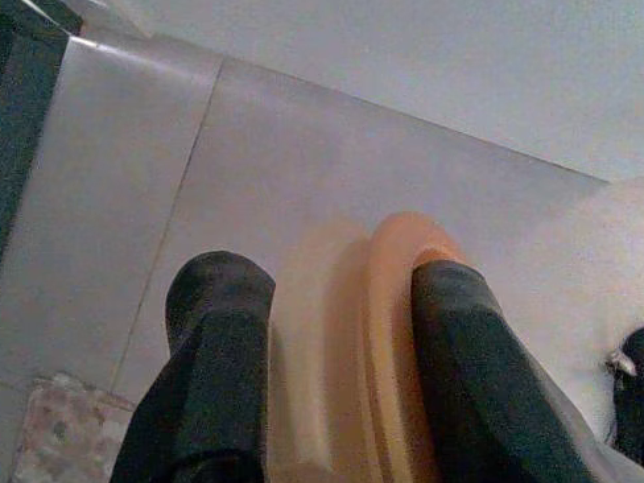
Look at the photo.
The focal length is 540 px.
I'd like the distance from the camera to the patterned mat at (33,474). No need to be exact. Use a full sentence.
The range from the camera to the patterned mat at (33,474) is 0.65m.
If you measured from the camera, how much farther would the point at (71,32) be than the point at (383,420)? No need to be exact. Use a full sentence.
Seen from the camera, the point at (71,32) lies further off than the point at (383,420) by about 0.59m.
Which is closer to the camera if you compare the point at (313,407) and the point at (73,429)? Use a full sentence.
Depth-wise, of the point at (313,407) and the point at (73,429), the nearer is the point at (313,407).
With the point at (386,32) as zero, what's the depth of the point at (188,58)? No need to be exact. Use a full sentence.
The point at (188,58) sits deeper in the scene than the point at (386,32), by 0.22m.
